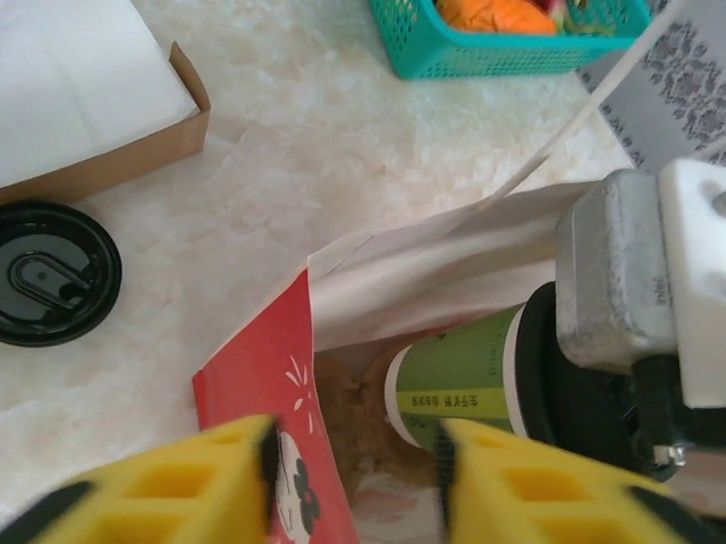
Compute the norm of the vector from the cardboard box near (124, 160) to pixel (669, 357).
0.33 meters
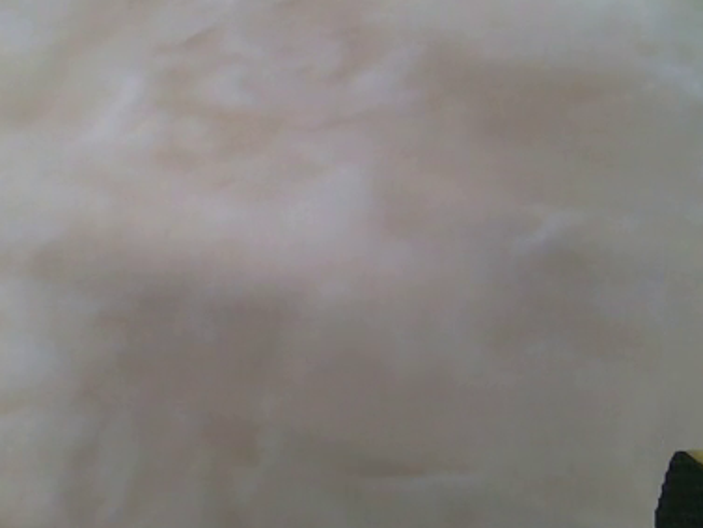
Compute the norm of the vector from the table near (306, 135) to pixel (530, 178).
0.06 meters
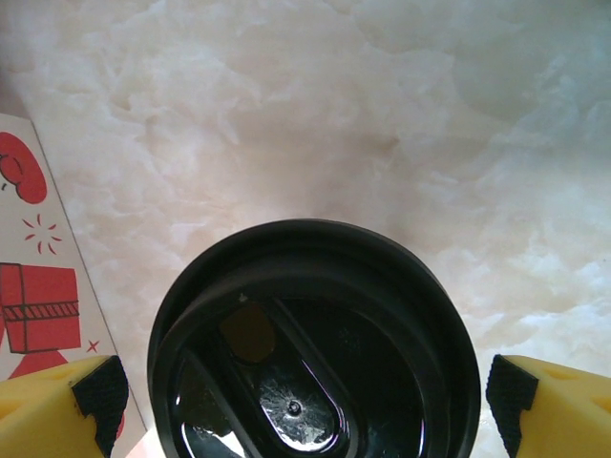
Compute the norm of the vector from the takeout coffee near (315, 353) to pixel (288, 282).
0.02 meters
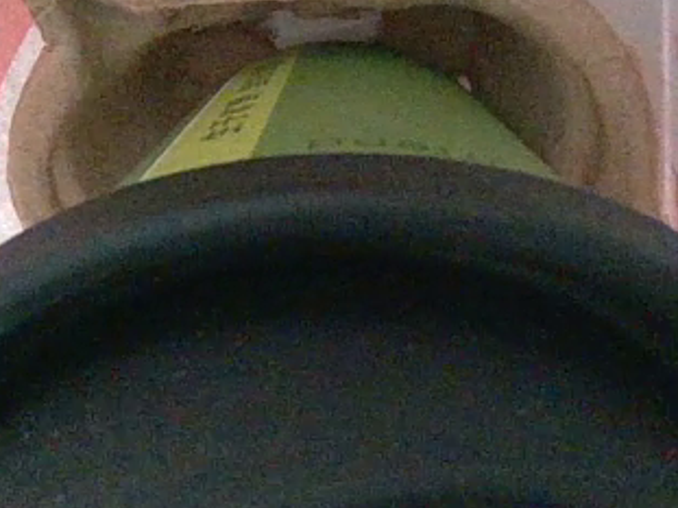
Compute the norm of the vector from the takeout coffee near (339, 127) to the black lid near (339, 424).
0.04 meters
